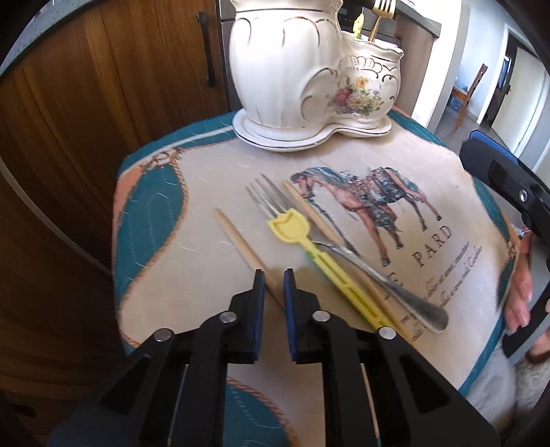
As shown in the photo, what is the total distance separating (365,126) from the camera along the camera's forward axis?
190 mm

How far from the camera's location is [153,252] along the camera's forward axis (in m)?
0.137

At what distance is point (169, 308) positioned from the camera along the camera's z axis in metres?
0.117

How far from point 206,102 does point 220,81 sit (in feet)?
0.164

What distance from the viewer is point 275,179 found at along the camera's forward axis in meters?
0.178

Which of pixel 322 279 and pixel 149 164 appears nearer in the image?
pixel 322 279

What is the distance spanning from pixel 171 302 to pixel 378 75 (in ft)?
0.791

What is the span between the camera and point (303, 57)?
0.107 metres

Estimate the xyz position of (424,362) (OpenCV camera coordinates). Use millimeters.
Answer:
(50, 45, 45)

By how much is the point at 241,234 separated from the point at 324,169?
9.7cm

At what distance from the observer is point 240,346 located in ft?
0.218

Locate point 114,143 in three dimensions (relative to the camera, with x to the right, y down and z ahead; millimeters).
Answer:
(-285, -148, 284)

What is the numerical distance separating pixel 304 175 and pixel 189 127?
15.1 centimetres

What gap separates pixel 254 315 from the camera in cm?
8.3

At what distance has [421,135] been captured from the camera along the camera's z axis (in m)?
0.232

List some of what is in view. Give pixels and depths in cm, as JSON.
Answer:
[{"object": "ceramic holder", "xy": [309, 72], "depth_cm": 11.6}]

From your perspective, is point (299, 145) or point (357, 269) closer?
point (357, 269)

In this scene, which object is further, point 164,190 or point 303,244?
point 164,190
